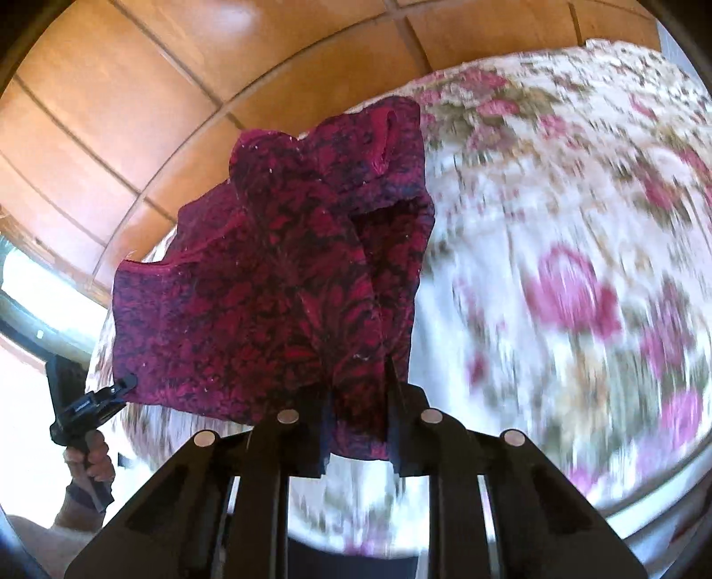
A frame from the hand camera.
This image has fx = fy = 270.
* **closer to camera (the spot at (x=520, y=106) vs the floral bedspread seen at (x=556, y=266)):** The floral bedspread seen at (x=556, y=266)
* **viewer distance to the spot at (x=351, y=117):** 24.8cm
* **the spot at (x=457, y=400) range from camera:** 13.7cm
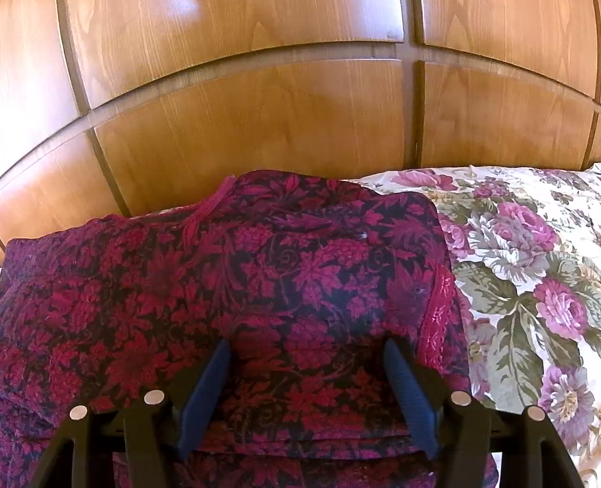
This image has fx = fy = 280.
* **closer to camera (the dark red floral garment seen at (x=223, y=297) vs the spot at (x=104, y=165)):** The dark red floral garment seen at (x=223, y=297)
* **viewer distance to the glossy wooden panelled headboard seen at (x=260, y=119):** 30.4cm
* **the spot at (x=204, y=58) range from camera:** 25.1cm
